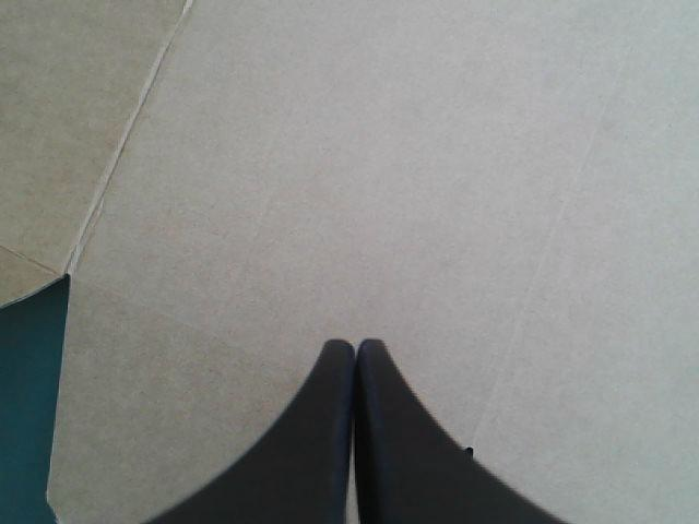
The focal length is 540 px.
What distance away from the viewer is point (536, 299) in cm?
22.9

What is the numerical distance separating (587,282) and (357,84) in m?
0.130

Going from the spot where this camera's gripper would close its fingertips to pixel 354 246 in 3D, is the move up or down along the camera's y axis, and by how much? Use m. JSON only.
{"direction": "up", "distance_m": 0.028}

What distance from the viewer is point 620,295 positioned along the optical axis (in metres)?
0.228

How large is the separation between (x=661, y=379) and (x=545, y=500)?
0.227 feet

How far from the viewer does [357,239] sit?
23.3 centimetres

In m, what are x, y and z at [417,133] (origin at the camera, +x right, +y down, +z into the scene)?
(0.030, -0.045, 0.236)

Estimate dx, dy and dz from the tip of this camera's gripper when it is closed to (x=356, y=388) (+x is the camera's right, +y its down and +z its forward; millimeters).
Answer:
(0, -4, -24)

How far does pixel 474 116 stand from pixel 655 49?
0.082m

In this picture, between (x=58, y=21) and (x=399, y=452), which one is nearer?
(x=399, y=452)

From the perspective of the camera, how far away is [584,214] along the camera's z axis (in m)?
0.230

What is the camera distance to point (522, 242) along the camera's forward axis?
0.231 m

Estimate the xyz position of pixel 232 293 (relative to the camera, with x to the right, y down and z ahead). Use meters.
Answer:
(-0.050, 0.024, 0.233)

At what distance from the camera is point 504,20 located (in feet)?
0.778

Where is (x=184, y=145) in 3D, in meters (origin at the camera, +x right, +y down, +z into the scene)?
(-0.072, -0.040, 0.238)

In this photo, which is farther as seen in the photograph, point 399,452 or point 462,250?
point 462,250

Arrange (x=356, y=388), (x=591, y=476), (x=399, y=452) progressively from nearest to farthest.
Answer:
(x=399, y=452), (x=356, y=388), (x=591, y=476)

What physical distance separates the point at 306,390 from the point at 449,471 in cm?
3.1

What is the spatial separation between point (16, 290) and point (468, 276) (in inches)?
7.69

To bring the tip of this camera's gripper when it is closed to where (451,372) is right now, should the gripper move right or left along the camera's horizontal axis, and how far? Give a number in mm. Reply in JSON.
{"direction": "right", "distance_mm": 42}

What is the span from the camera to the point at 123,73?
24.2cm

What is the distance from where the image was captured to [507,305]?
0.752 ft

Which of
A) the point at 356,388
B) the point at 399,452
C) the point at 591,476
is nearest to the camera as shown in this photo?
the point at 399,452

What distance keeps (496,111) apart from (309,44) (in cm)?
8.7

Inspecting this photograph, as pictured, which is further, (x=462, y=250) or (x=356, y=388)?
(x=462, y=250)

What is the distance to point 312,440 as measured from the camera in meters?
0.079

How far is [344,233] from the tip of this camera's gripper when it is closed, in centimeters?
11.6
